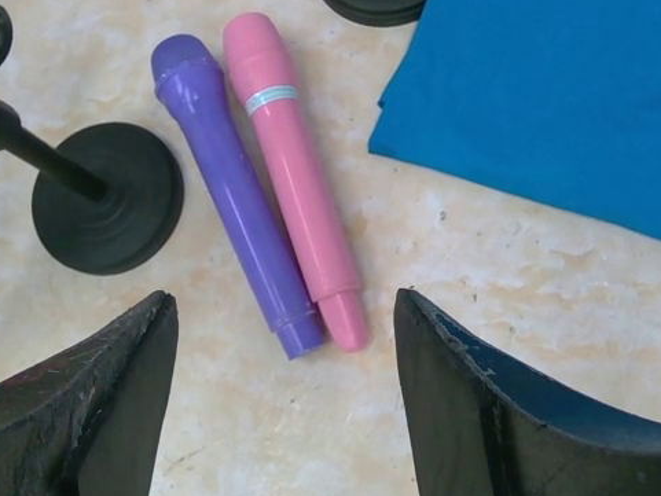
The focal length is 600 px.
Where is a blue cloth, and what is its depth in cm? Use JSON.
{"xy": [602, 85], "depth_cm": 37.5}
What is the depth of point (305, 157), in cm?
38.4
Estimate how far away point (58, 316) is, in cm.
41.8
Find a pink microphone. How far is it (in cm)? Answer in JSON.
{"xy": [263, 74], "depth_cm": 39.2}
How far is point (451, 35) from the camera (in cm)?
40.0
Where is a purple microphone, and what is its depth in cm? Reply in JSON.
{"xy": [186, 68], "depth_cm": 39.6}
